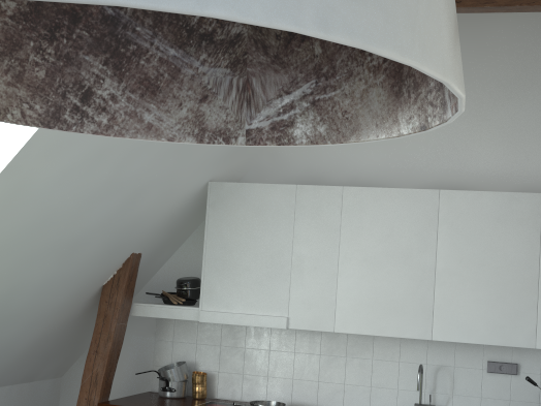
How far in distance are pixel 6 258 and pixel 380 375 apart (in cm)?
255

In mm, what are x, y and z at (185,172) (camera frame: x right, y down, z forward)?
(-517, -188, 5586)

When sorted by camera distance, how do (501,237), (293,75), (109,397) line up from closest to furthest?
(293,75) → (501,237) → (109,397)

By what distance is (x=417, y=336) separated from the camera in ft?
17.9

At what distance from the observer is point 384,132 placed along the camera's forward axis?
1186 mm

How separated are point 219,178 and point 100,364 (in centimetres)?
143

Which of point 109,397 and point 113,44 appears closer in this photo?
point 113,44

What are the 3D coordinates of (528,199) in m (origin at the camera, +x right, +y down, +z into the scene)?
(1.51, -0.02, 5.34)

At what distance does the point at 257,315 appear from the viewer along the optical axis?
226 inches

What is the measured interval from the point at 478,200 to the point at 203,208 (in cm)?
189

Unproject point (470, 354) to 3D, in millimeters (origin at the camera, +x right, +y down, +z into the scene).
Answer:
(1273, 967, 5800)

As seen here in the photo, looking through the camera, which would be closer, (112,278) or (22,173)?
(22,173)

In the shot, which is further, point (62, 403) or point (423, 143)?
point (62, 403)

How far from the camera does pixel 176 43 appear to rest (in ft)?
4.39

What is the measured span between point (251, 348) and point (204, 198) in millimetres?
1072

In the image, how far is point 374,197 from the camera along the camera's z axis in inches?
221

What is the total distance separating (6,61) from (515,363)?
4.99m

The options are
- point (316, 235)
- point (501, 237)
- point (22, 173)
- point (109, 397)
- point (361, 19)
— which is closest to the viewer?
point (361, 19)

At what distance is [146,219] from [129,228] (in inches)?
5.2

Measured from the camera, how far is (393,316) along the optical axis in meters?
5.51

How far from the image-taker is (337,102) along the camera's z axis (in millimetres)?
1253

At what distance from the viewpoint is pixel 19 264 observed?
4881 millimetres

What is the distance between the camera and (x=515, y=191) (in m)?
5.82
